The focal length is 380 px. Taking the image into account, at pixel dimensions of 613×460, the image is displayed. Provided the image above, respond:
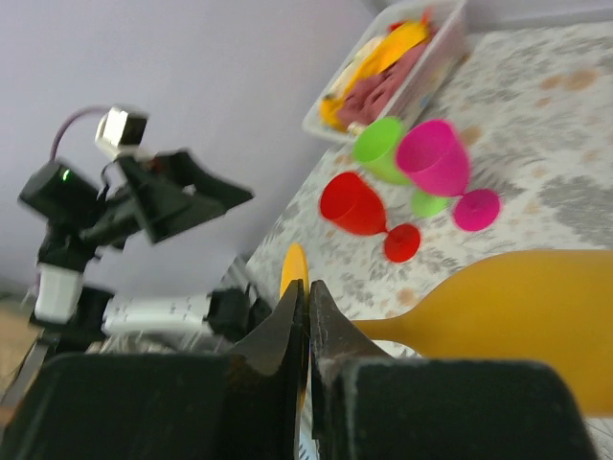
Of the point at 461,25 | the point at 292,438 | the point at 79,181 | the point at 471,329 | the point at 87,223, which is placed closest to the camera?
the point at 292,438

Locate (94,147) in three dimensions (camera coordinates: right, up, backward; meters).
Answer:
(-0.444, 0.180, -0.765)

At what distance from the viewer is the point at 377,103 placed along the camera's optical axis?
0.69 meters

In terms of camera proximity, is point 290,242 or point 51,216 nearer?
point 51,216

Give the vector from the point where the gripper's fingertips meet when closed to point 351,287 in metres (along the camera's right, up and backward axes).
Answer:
(0.076, -0.076, -0.526)

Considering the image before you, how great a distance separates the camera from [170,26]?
0.75 m

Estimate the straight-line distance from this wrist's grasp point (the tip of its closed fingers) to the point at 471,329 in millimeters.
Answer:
72

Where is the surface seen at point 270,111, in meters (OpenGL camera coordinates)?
(-0.096, 0.299, -0.913)

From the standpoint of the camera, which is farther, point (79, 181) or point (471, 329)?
point (79, 181)

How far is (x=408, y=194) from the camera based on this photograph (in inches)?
26.97

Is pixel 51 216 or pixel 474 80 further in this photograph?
pixel 474 80

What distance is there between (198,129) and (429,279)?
60.3 cm

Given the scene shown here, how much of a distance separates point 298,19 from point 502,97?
495 millimetres

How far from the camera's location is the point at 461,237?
0.57 metres

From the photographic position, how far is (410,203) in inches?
26.48

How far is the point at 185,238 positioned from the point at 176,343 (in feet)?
0.90

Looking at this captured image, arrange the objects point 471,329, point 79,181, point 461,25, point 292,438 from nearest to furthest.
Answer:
1. point 292,438
2. point 471,329
3. point 79,181
4. point 461,25

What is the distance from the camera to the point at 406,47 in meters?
0.73

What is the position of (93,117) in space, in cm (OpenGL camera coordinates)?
(-43.5, 23.5, -74.6)

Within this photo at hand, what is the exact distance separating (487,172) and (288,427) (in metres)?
0.61

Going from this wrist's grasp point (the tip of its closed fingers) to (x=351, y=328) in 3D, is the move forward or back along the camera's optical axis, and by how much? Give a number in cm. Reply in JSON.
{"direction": "back", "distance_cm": 5.8}

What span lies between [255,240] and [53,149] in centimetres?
50.0

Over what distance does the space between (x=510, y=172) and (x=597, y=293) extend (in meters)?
0.46

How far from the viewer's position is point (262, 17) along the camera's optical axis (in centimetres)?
82.5

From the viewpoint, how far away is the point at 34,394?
32 mm

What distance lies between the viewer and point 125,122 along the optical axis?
1.385ft

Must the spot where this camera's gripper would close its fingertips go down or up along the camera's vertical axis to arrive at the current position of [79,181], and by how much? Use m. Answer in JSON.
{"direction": "up", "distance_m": 0.080}
